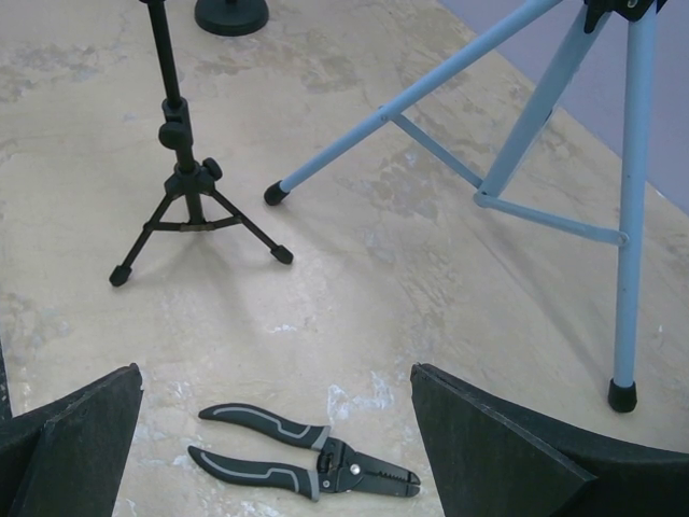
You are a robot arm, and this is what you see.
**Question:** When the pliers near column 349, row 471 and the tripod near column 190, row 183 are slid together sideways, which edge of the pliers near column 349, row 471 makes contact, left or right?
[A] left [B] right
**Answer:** [A]

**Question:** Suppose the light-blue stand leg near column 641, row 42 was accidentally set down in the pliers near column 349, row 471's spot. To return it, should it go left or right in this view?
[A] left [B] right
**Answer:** [B]

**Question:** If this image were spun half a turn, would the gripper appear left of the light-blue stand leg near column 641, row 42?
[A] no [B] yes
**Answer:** [A]

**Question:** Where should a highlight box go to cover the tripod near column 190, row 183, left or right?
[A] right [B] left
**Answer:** [B]

